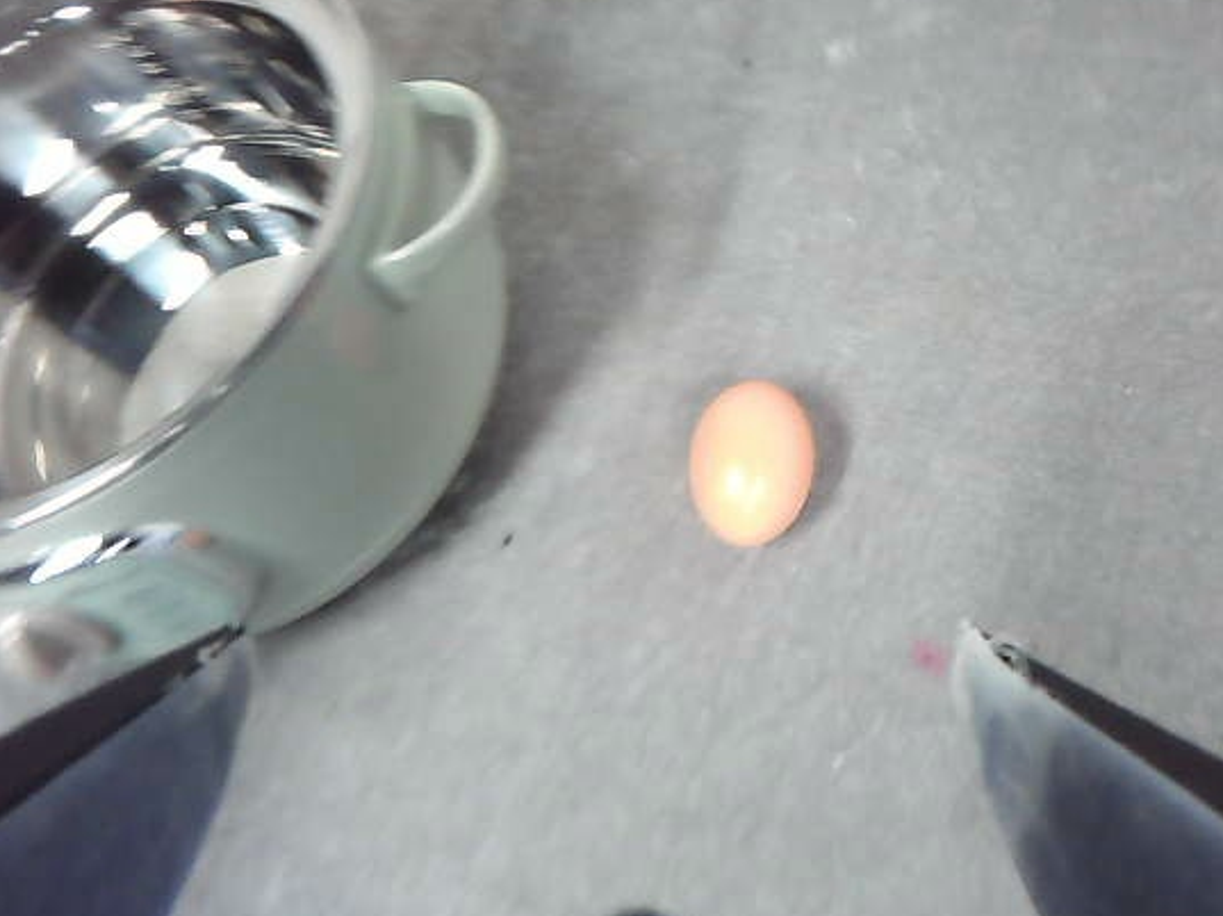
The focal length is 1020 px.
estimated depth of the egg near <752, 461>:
13 inches
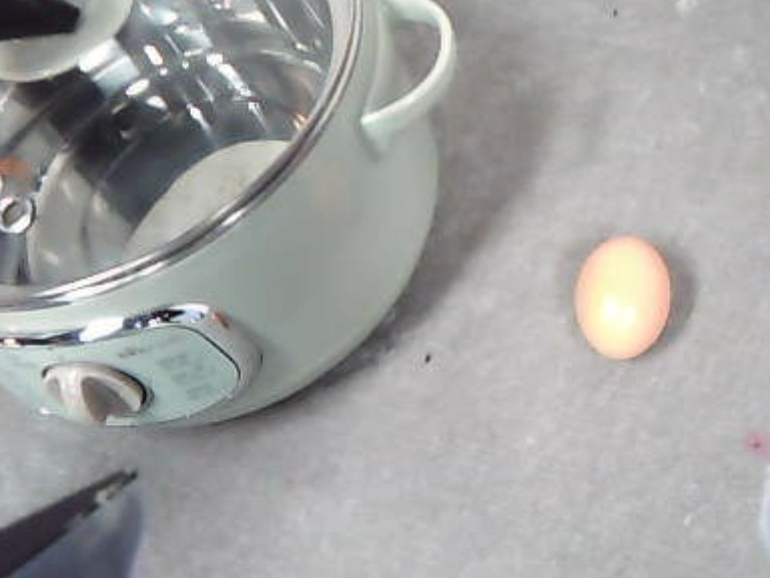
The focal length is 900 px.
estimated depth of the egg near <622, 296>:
15 inches
